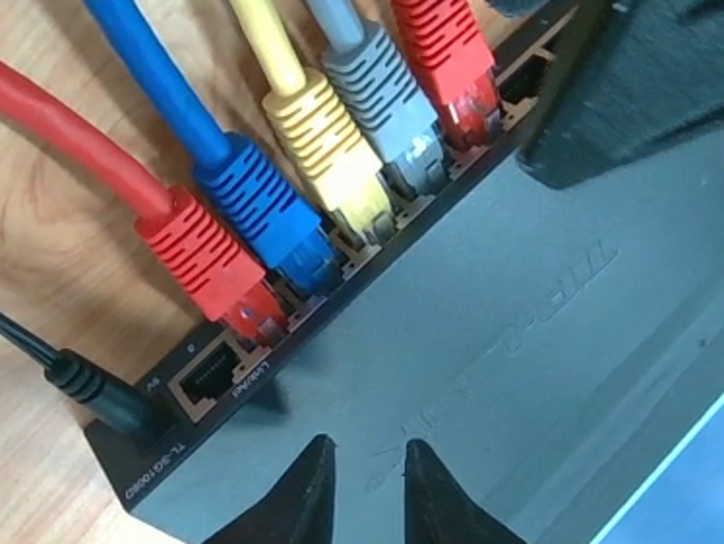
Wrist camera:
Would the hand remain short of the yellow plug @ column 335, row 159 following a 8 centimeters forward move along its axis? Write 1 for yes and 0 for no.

0

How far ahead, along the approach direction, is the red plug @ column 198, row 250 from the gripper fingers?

Around 1.6 centimeters to go.

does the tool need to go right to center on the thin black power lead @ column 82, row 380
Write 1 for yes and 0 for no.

0

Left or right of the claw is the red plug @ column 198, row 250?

From what I can see, left.

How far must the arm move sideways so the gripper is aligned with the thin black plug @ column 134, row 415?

4.2 centimeters left, more or less.

